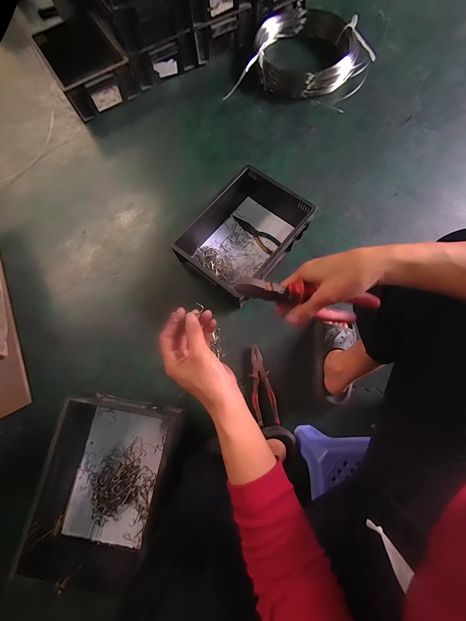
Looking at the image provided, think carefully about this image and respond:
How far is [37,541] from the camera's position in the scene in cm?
51.1

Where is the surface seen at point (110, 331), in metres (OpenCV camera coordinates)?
(-0.353, 0.060, 0.726)

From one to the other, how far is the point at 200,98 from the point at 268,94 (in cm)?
31.4

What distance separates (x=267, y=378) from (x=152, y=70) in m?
1.170

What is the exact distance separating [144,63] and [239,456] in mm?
1269

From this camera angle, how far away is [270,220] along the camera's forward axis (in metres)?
0.782

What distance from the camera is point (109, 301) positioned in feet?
2.480

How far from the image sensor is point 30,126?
97.4cm

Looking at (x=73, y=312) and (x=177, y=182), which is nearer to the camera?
(x=73, y=312)

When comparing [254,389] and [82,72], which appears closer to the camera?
[254,389]

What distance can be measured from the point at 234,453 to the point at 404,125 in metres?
1.162

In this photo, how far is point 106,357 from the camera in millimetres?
695

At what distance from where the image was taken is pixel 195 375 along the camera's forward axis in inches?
11.01

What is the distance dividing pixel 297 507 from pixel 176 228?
29.24 inches

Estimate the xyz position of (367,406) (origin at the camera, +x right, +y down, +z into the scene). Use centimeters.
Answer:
(33.8, 24.1, 61.8)

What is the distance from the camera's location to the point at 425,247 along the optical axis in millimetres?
235

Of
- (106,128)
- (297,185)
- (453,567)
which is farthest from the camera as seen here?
(106,128)

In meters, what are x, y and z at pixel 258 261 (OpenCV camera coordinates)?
(0.077, -0.149, 0.750)

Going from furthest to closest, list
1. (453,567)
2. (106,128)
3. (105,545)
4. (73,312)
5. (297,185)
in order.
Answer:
(106,128) → (297,185) → (73,312) → (105,545) → (453,567)

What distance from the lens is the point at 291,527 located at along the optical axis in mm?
269

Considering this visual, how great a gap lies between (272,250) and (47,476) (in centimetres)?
78.3

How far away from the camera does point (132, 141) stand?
104.1 centimetres

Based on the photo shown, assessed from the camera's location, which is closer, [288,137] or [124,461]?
[124,461]
